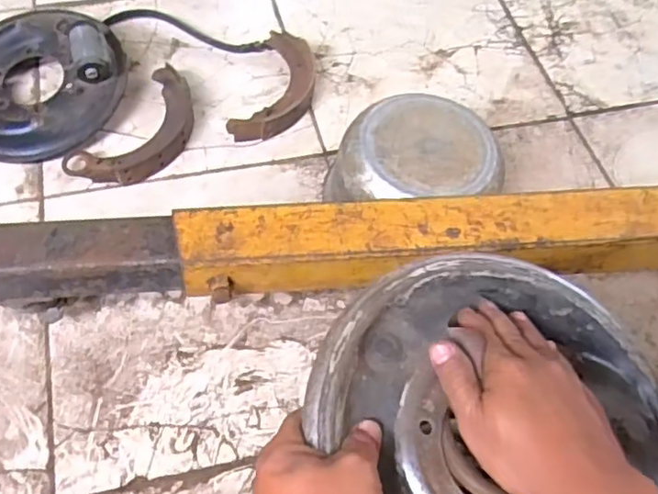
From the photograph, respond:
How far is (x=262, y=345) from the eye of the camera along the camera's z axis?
74.9 cm

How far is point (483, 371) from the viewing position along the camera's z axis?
1.326ft

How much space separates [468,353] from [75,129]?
668 mm

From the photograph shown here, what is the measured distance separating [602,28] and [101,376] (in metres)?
0.972

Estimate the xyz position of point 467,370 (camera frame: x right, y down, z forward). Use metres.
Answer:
(0.087, 0.078, 0.399)

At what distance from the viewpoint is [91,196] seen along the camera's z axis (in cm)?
83.0

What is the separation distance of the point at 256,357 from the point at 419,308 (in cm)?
33.6

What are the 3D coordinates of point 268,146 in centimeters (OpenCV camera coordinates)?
(-8.9, -14.7, 90.2)

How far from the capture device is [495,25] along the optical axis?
1.067m

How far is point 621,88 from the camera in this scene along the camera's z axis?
101.7 centimetres

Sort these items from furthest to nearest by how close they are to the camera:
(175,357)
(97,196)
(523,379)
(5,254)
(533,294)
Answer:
(97,196) → (175,357) → (5,254) → (533,294) → (523,379)

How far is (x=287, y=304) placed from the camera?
778mm

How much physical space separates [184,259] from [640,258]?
49.3 centimetres

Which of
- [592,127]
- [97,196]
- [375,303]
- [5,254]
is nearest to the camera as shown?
[375,303]

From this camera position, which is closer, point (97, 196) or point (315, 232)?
point (315, 232)

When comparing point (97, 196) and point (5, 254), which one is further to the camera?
point (97, 196)

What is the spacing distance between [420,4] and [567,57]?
0.257 m

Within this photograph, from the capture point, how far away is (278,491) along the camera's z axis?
342 millimetres

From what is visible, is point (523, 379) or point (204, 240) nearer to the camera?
point (523, 379)

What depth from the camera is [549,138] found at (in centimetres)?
96.3

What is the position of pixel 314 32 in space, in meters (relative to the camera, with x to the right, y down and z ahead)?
(-0.025, -0.353, 1.023)

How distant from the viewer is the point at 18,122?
835 millimetres

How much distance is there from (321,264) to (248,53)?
492 millimetres
